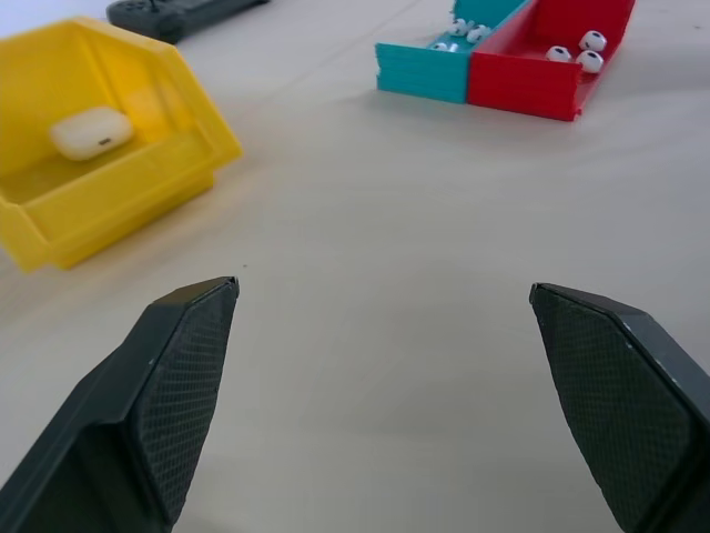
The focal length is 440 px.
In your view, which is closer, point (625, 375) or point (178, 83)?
point (625, 375)

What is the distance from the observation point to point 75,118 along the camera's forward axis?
0.33 metres

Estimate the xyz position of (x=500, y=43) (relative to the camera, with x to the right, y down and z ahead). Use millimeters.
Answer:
(118, -181, 349)

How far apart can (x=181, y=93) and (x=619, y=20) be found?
0.35 metres

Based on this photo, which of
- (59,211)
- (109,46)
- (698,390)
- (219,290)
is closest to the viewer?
(698,390)

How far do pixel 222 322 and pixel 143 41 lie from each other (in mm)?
276

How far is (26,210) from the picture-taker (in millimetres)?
220

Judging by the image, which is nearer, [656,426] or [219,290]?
[656,426]

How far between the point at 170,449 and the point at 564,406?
2.88 inches

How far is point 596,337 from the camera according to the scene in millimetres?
76

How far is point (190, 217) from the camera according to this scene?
10.89 inches

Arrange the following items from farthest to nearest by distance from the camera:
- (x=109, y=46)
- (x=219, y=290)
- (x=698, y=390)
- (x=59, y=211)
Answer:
(x=109, y=46), (x=59, y=211), (x=219, y=290), (x=698, y=390)

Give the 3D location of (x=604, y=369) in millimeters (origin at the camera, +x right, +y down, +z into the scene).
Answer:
(43, 17, 74)

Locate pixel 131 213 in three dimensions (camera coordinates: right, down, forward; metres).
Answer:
(-0.124, -0.030, 0.243)

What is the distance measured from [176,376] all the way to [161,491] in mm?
16

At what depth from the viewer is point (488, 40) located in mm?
326

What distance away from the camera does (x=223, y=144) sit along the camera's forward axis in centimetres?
26.7

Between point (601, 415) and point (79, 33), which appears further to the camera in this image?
point (79, 33)

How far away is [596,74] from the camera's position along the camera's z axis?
13.73 inches

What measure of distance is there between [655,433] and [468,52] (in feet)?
1.02

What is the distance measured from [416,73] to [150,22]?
0.36 meters

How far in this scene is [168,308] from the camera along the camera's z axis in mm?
75

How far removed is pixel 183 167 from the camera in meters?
0.26
